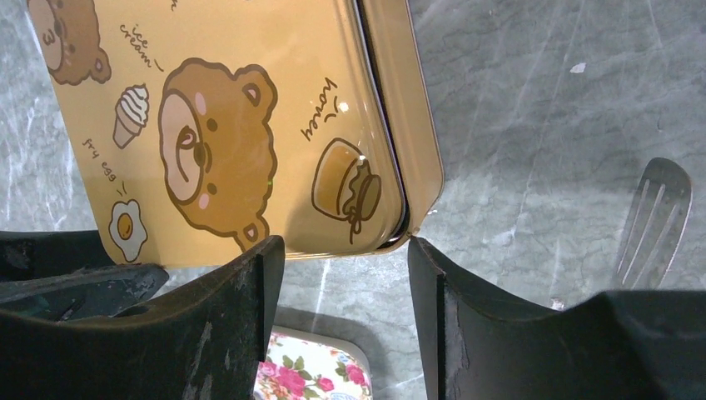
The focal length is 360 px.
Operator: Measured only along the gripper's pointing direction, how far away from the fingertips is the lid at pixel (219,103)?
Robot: 46 millimetres.
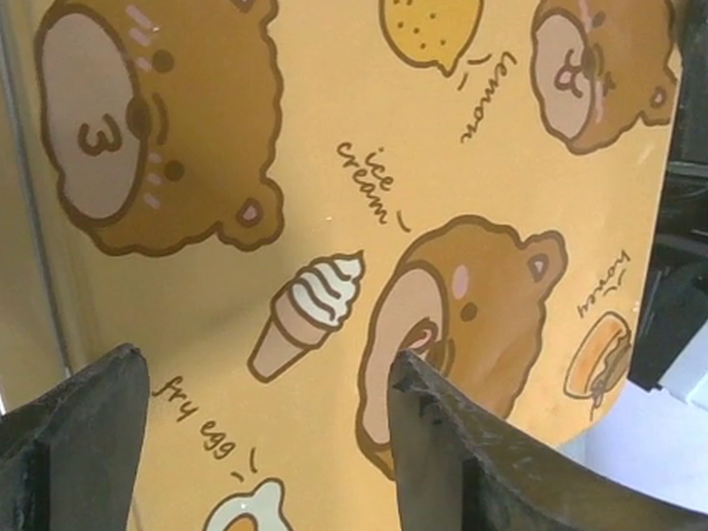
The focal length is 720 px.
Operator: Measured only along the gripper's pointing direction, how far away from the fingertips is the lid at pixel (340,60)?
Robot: 51 millimetres.
